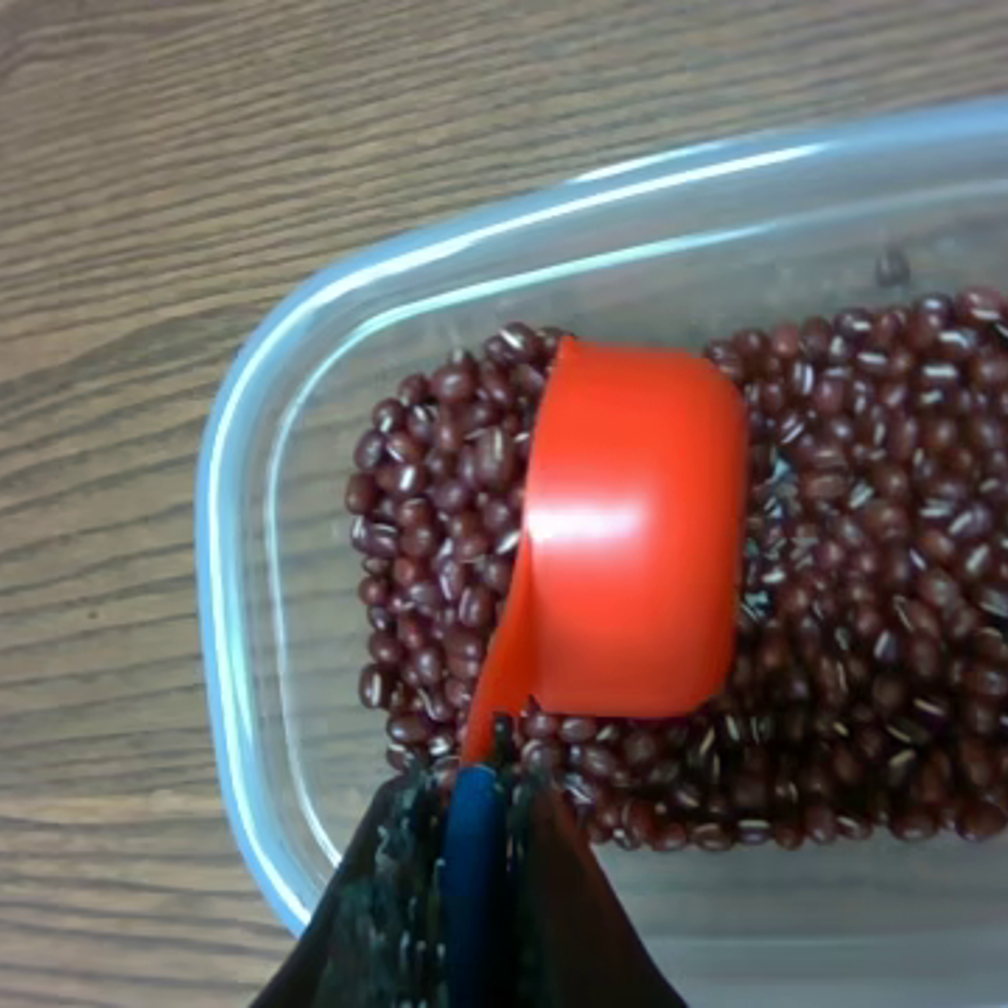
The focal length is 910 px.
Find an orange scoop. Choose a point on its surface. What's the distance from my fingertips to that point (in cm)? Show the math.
Where the fingertips would meet: pixel (498, 834), depth ≈ 9.5 cm
Orange scoop: pixel (614, 639), depth ≈ 13.0 cm
Forward = object depth − fingertip depth = 13.0 − 9.5 = 3.5 cm
Right of the fingertips ≈ 1.7 cm
Down from the fingertips ≈ -1.5 cm
Distance = √(forward² + right² + down²) = √(3.5² + 1.7² + (-1.5)²) = 4.2 cm
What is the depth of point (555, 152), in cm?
20.7
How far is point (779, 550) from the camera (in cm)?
15.9
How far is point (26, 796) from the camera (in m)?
0.233
